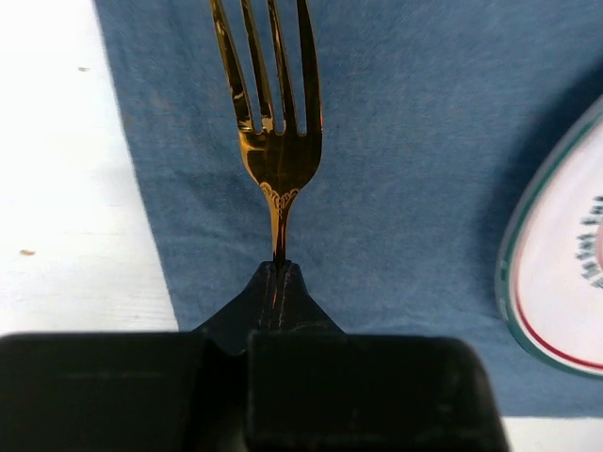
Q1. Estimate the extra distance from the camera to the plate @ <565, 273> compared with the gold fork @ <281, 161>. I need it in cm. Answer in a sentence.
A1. The distance from the camera to the plate @ <565, 273> exceeds that to the gold fork @ <281, 161> by 5.5 cm.

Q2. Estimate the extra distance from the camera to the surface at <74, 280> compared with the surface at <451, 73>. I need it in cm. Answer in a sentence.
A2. The distance from the camera to the surface at <74, 280> exceeds that to the surface at <451, 73> by 6.2 cm.

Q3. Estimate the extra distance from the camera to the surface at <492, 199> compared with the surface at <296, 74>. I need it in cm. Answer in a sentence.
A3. The distance from the camera to the surface at <492, 199> exceeds that to the surface at <296, 74> by 4.0 cm.

